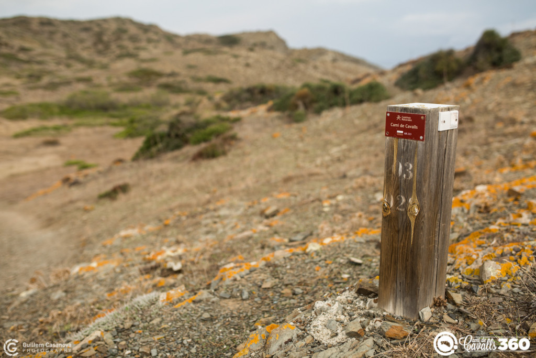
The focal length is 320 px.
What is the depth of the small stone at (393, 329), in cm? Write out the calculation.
Endpoints: (379, 327), (411, 332)
Physical span ≈ 21.7 cm
Span in the image = √((411 − 379)² + (332 − 327)²) = 32 px
Distance = focal length × physical span / span in the image = 320 × 21.7 / 32 = 217.0 cm
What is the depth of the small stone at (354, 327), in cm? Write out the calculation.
Endpoints: (345, 331), (364, 331)
Physical span ≈ 13.6 cm
Span in the image = 364 − 345 = 19 px
Distance = focal length × physical span / span in the image = 320 × 13.6 / 19 = 229.1 cm
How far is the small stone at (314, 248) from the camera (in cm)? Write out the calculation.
Endpoints: (305, 250), (321, 245)
Physical span ≈ 21.2 cm
Span in the image = √((321 − 305)² + (250 − 245)²) = 17 px
Distance = focal length × physical span / span in the image = 320 × 21.2 / 17 = 399.1 cm
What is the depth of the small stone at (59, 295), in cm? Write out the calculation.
Endpoints: (50, 298), (64, 292)
Physical span ≈ 21.6 cm
Span in the image = √((64 − 50)² + (298 − 292)²) = 15 px
Distance = focal length × physical span / span in the image = 320 × 21.6 / 15 = 460.8 cm
